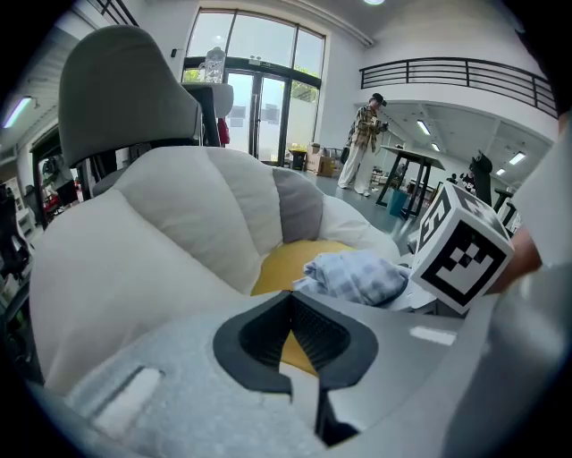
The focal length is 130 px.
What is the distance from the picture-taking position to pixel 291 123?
3015mm

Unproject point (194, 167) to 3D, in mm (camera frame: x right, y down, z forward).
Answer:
(-195, -123, 237)

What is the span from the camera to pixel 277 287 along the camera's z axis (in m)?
0.274

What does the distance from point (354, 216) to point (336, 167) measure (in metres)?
3.336

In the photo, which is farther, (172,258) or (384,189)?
(384,189)

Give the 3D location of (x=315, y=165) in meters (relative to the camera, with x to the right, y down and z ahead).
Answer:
(0.668, -1.442, 3.030)

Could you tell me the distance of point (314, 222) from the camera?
49.3 cm

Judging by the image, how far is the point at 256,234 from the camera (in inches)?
14.12

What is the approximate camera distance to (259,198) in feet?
1.231

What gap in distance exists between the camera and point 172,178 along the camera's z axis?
18.8 cm

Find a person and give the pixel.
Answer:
[365, 144]

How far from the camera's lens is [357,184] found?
2.023 meters

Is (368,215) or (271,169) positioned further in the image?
(368,215)

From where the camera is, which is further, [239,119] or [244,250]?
[239,119]

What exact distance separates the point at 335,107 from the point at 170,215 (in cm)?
449.9

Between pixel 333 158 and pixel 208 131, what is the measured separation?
10.657 feet

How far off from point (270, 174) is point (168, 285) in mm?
435

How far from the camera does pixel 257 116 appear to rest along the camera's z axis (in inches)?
103.62
